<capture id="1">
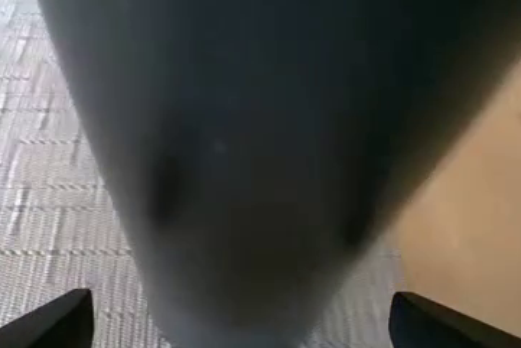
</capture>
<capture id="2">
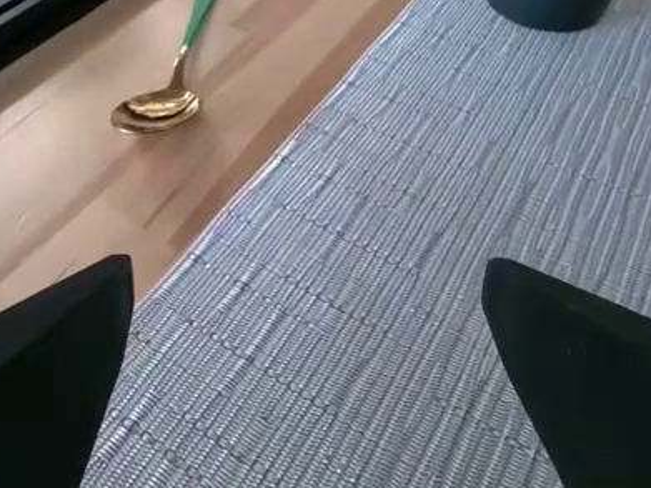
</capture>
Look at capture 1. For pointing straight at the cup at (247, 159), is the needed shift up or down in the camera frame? The answer is up.
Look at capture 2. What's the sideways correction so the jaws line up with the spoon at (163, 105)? Something like 0.056 meters left.
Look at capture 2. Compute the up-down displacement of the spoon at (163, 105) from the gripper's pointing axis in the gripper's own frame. Nudge it 0.012 meters up.
